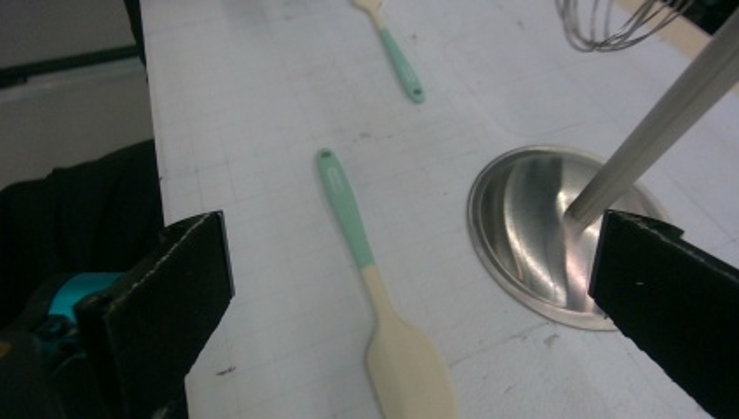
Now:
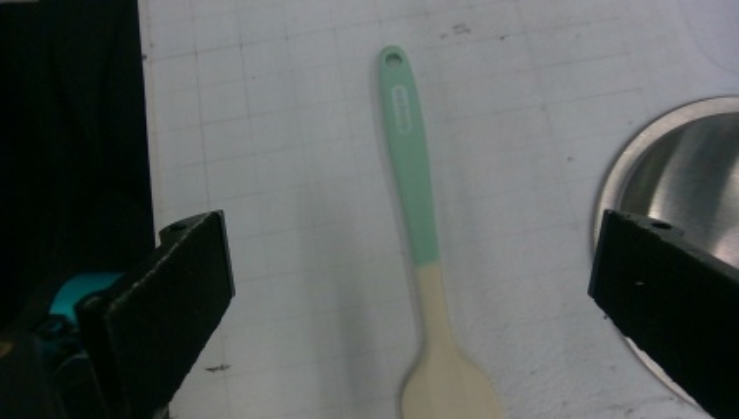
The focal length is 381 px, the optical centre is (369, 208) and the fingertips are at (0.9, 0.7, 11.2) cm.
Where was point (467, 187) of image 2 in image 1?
[386, 219]
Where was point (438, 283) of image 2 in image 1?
[378, 279]
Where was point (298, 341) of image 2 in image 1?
[286, 338]
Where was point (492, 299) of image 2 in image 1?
[416, 283]
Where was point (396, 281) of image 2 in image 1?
[349, 283]
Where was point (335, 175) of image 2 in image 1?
[298, 226]
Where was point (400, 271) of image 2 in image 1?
[351, 277]
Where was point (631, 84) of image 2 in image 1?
[470, 149]
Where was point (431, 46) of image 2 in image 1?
[348, 146]
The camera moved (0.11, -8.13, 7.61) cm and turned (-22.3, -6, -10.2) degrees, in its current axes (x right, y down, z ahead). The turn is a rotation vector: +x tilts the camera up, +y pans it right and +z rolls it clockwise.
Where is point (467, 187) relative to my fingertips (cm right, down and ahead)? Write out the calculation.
Match in image 1: (386, 219)
Lens distortion: small
Without the rotation = (386, 219) rotated by (22.3, 6, 10.2) degrees = (441, 71)
Shift in y = 71 − 187 = -116 px
Pixels from centre = 71 − 208 = -137 px
Depth = (focal length × move down − pixels from centre × move ahead) / shift = (381 × (-8.13) − (-137) × 7.61) / (-116) = (-3097.53 − (-1042.57)) / (-116) = -2054.96 / (-116) = 17.7 cm
Right of the camera = (x − centre x) × depth / focal length = (467 − 369) × 17.7 / 381 = 4.6 cm
Down from the camera = (y − centre y) × depth / focal length = (187 − 208) × 17.7 / 381 = -1.0 cm
Offset = (right, down, depth) − fingertips = (4.6, -1.0, 17.7) − (0.9, 0.7, 11.2) = (3.7, -1.7, 6.5) cm
Would closing now pinch that exact spot? no
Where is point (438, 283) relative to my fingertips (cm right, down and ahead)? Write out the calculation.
Match in image 1: (378, 279)
Lens distortion: small
Without the rotation = (378, 279) rotated by (22.3, 6, 10.2) degrees = (419, 134)
Shift in y = 134 − 283 = -149 px
Pixels from centre = 134 − 208 = -74 px
Depth = (focal length × move down − pixels from centre × move ahead) / shift = (381 × (-8.13) − (-74) × 7.61) / (-149) = (-3097.53 − (-563.14)) / (-149) = -2534.39 / (-149) = 17.0 cm
Right of the camera = (x − centre x) × depth / focal length = (438 − 369) × 17.0 / 381 = 3.1 cm
Down from the camera = (y − centre y) × depth / focal length = (283 − 208) × 17.0 / 381 = 3.3 cm
Offset = (right, down, depth) − fingertips = (3.1, 3.3, 17.0) − (0.9, 0.7, 11.2) = (2.2, 2.6, 5.8) cm
Would closing now pinch that exact spot? no
